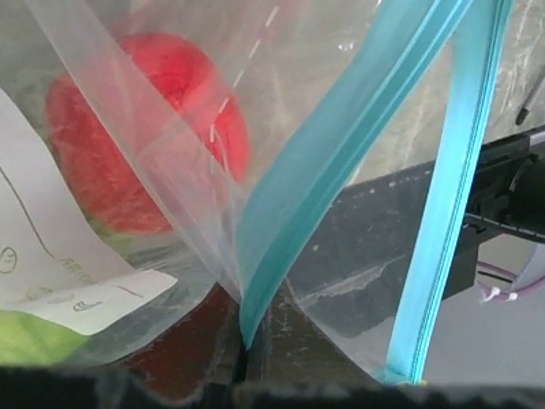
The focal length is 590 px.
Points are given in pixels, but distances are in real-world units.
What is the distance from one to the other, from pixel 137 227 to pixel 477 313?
0.368m

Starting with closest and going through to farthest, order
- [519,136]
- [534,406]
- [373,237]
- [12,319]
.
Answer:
[534,406]
[12,319]
[373,237]
[519,136]

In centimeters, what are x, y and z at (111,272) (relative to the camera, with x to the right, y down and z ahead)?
(-8.0, 3.4, 29.7)

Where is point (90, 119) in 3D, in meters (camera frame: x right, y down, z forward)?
(-0.087, -0.041, 0.284)

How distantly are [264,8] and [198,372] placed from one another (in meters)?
0.284

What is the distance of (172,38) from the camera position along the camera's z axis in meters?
0.303

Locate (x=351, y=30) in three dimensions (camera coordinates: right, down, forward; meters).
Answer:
(0.050, -0.109, 0.370)

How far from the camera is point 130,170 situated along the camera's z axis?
29.3cm

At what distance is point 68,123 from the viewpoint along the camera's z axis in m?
0.282

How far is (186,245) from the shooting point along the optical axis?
1.088 feet

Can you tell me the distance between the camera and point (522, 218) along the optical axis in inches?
19.31

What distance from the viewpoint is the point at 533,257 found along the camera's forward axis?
0.583 m

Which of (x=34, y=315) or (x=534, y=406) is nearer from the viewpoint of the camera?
(x=534, y=406)

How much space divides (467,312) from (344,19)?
12.07 inches

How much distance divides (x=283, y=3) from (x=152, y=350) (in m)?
0.284

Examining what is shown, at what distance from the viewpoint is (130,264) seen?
313 millimetres

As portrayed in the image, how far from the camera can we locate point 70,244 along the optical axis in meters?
0.274

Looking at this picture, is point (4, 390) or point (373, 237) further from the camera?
point (373, 237)

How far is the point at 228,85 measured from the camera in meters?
0.328

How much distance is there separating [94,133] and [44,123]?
2.3 centimetres

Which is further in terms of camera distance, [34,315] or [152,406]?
[34,315]

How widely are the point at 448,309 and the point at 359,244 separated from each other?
145 mm

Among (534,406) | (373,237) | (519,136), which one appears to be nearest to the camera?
(534,406)
